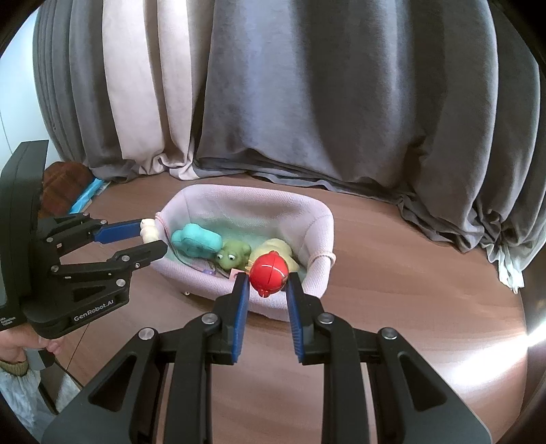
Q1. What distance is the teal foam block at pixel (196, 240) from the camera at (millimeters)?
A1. 261

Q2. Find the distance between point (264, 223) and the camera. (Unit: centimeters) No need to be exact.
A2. 32

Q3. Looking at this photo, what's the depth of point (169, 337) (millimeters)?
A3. 66

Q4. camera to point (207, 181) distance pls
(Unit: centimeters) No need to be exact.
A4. 52

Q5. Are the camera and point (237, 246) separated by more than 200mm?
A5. Yes.

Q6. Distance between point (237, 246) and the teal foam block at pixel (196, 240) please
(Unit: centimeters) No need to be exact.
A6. 7

